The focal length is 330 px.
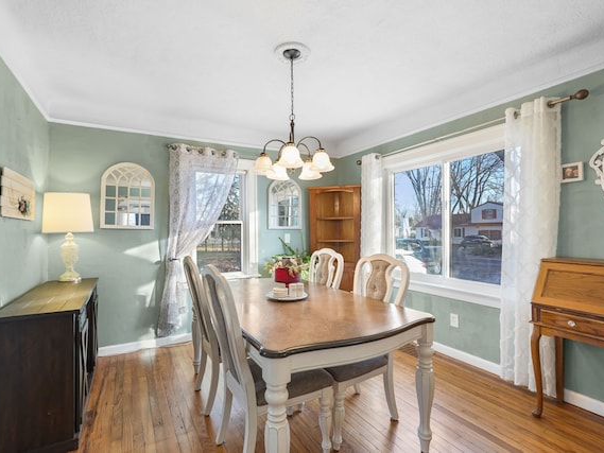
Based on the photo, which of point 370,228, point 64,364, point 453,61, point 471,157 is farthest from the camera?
point 370,228

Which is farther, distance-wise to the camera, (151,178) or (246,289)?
(151,178)

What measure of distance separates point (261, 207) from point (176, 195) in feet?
3.62

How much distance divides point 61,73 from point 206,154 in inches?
58.8

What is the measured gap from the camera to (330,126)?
408cm

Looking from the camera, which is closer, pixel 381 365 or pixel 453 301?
pixel 381 365

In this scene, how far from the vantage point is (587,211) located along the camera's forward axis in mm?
2374

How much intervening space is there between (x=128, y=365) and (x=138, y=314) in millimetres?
561

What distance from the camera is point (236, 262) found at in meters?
4.22

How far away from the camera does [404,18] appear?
1987 mm

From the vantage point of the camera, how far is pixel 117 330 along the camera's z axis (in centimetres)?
339

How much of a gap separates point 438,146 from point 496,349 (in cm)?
198

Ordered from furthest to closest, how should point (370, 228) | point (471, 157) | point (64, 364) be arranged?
point (370, 228) → point (471, 157) → point (64, 364)

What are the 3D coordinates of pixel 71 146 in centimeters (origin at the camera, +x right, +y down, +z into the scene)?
(-231, -79, 321)

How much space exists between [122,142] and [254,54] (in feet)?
6.40

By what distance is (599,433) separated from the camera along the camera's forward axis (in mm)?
2088

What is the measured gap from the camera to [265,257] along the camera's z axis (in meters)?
4.32

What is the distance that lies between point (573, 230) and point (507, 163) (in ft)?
2.25

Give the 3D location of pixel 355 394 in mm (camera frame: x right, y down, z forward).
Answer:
(413, 1314, 2574)

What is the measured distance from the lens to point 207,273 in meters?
1.66

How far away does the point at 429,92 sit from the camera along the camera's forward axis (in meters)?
3.09

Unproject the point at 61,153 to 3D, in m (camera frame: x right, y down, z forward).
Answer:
(-2.38, -0.72, 3.17)
